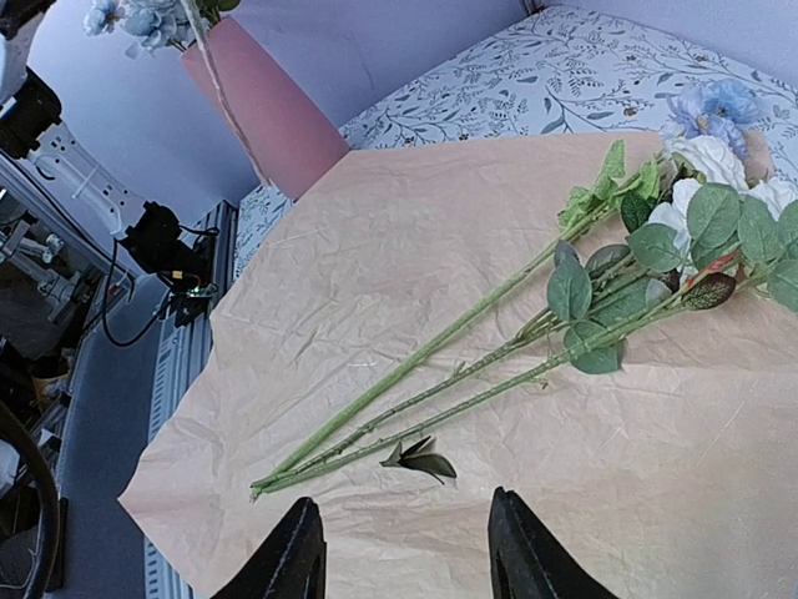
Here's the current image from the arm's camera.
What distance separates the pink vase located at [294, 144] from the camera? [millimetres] 526 mm
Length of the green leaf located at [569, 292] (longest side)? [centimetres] 4.3 cm
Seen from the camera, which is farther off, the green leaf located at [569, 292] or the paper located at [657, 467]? The green leaf
